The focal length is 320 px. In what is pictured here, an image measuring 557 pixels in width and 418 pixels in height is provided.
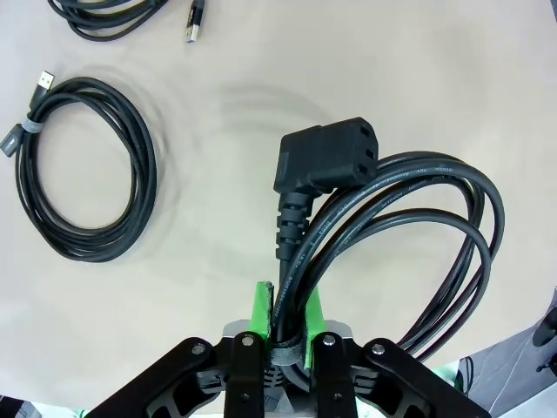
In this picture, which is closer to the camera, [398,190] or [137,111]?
[398,190]

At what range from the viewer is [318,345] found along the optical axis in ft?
0.319

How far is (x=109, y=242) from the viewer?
24.1 cm

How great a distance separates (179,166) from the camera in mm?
231

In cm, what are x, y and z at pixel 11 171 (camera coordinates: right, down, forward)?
(-26.6, -4.5, 22.4)

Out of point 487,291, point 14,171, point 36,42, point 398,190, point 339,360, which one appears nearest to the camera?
point 339,360

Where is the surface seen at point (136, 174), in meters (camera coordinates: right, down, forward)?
(-0.112, -0.032, 0.226)

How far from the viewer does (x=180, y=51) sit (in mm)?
200

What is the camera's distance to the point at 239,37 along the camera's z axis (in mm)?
199

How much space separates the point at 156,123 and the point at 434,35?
23.0 cm

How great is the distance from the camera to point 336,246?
118 mm

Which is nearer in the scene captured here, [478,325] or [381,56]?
[381,56]

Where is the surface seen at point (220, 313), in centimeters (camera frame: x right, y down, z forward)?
(-5.5, 9.0, 27.9)

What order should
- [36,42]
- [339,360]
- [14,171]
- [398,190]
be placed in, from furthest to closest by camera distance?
[14,171]
[36,42]
[398,190]
[339,360]

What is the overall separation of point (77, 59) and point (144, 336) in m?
0.273

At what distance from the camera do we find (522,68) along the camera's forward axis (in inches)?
7.93

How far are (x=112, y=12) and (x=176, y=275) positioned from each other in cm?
23.1

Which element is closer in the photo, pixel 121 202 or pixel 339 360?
pixel 339 360

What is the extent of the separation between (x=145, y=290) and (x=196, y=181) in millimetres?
119

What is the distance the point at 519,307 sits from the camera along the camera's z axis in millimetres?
295

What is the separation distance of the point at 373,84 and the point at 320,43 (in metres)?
0.050

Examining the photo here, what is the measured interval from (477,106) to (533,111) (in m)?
0.077

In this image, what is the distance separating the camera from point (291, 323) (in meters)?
0.123
